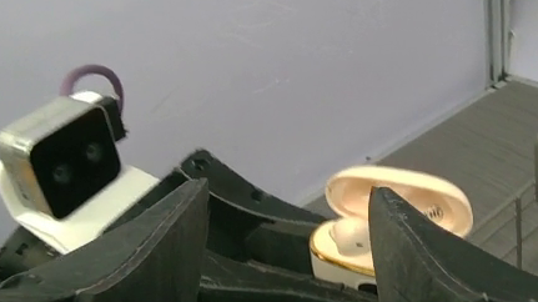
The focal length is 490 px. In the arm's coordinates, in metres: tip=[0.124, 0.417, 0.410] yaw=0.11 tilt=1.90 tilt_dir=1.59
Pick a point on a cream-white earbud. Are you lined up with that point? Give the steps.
Cream-white earbud: at (350, 235)
Where the gripper would land if it went straight down: (319, 299)
Offset right in the picture ≈ 0.016 m
Offset up in the picture ≈ 0.013 m
Picture right, in the arm's axes = (cos(yaw), sin(yaw)) = (cos(0.11), sin(0.11)) = (0.994, 0.110)
Picture up, in the arm's axes = (-sin(yaw), cos(yaw)) = (-0.110, 0.994)
Move = offset right × picture right + offset up × picture up = 0.016 × (0.994, 0.110) + 0.013 × (-0.110, 0.994) = (0.014, 0.015) m
Target = tip + move = (0.124, 0.417) + (0.014, 0.015) = (0.138, 0.432) m
Length of the move = √(0.014² + 0.015²) = 0.021 m
Lined up (within 0.02 m)? 0.021 ≥ 0.02, so no
